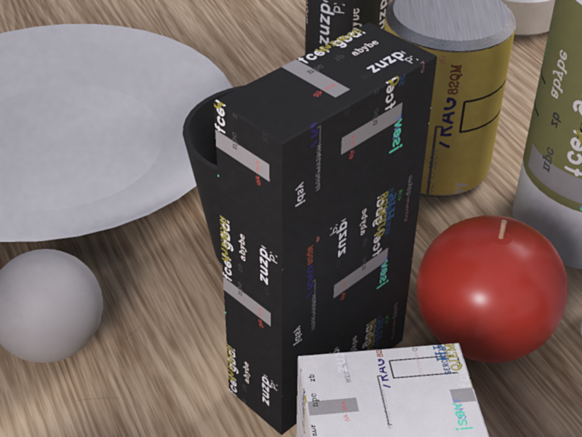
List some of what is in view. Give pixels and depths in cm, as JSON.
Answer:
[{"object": "ball", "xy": [48, 306], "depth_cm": 46.3}]

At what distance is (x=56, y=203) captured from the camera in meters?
0.59

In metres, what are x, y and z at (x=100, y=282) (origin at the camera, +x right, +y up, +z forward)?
(-0.106, -0.036, 0.543)

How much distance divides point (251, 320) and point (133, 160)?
0.22 metres

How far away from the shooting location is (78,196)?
594mm

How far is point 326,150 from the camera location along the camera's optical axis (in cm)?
37.5

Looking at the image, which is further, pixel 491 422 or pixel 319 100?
pixel 491 422

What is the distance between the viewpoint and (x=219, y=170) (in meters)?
0.39

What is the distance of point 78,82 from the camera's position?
68.7 centimetres

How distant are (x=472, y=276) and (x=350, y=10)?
8.49 inches

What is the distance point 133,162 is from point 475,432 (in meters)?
0.32

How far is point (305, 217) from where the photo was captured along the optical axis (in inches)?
15.25

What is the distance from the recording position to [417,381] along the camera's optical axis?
0.40 meters

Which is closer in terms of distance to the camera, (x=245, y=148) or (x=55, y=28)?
(x=245, y=148)

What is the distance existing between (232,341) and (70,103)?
28.1 centimetres

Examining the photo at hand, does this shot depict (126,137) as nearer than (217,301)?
No

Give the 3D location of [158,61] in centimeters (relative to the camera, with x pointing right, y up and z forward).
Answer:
(-9.3, 11.0, 68.7)

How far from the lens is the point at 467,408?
0.39 m
